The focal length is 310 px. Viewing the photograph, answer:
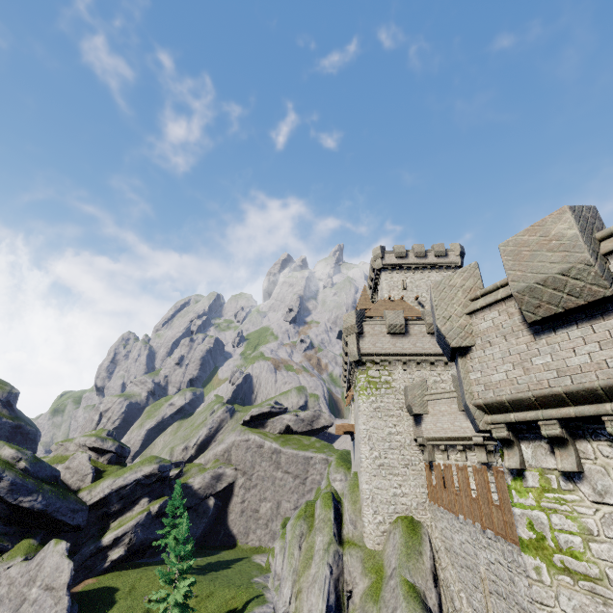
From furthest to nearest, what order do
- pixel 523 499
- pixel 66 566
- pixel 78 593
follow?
pixel 78 593 → pixel 66 566 → pixel 523 499

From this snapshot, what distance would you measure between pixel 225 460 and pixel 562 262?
215ft

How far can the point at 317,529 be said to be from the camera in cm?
1966

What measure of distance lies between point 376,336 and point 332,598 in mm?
15597

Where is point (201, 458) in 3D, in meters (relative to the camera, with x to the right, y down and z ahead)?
(-21.12, 30.72, 62.34)

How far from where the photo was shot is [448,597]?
1494 centimetres

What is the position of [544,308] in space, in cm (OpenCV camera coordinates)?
(441, 5, 572)

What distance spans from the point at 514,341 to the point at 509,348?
0.57ft

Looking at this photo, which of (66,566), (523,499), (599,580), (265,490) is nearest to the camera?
(599,580)

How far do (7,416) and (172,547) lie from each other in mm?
49123

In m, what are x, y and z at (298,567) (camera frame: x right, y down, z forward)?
(-0.46, 15.01, 17.74)

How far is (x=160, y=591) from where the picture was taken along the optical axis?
29475 mm

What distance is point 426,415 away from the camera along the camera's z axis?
1917 cm

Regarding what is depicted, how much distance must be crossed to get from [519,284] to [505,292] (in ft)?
2.49

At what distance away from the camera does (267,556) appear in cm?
4820

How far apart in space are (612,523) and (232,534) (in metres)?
63.4

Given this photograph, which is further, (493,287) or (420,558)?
(420,558)

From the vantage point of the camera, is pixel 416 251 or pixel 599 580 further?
pixel 416 251

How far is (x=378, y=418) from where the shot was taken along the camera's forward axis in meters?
21.7

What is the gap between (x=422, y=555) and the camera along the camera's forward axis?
16.8 meters

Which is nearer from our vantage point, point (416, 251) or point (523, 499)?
point (523, 499)

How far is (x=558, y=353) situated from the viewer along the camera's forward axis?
564 cm

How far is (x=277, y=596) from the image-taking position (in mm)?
24910
